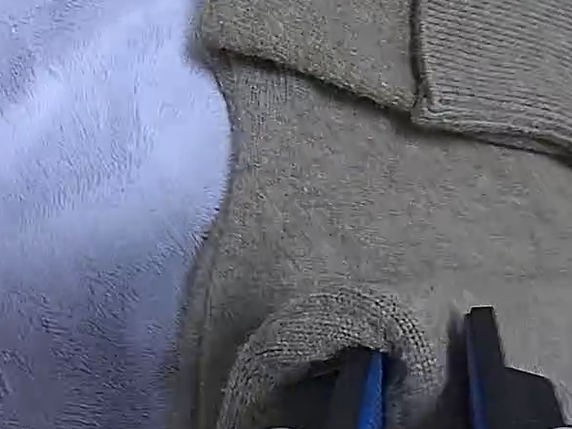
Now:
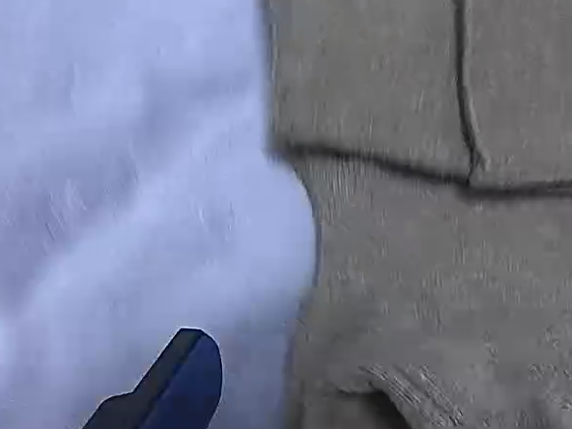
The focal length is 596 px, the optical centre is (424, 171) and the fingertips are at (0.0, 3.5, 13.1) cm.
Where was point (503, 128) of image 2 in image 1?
[455, 62]
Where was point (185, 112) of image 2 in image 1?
out of view
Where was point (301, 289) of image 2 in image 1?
[207, 216]
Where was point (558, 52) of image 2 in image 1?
out of view
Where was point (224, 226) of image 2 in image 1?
[128, 134]
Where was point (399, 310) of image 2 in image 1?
[317, 252]
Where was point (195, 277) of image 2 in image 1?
[88, 192]
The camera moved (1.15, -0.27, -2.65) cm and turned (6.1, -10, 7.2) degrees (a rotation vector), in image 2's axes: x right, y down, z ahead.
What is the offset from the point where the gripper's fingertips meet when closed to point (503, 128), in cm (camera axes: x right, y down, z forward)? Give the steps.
Match in image 1: (455, 62)
Lens distortion: small
With the camera's turn undone = (455, 62) rotated by (-6.1, 10, -7.2) degrees = (550, 115)
Parallax in x = 550 - 503 = 47 px
Pixels from centre = 550 - 424 = 126 px
Depth = (focal length * move right - pixels from centre * move ahead) / parallax = (596 * 1.15 - 126 * (-2.65)) / 47 = (685.4 - (-333.9)) / 47 = 1019.3 / 47 = 21.7 cm
Right of the camera = (x - centre x) * depth / focal length = (503 - 424) * 21.7 / 596 = 2.9 cm
Down from the camera = (y - centre y) * depth / focal length = (128 - 171) * 21.7 / 596 = -1.6 cm
From the fingertips = (right, down, depth) - fingertips = (2.9, -1.6, 21.7) - (0.0, 3.5, 13.1) = (2.9, -5.1, 8.6) cm
Between the fingers? no
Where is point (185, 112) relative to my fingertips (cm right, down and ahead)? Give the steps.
Match in image 1: out of view, so can't triangulate
Depth ~ 18.9 cm
Right of the camera ~ -8.1 cm
Down from the camera ~ -2.0 cm
From the fingertips = (right, down, depth) - fingertips = (-8.1, -2.0, 18.9) - (0.0, 3.5, 13.1) = (-8.1, -5.5, 5.8) cm
Between the fingers? no
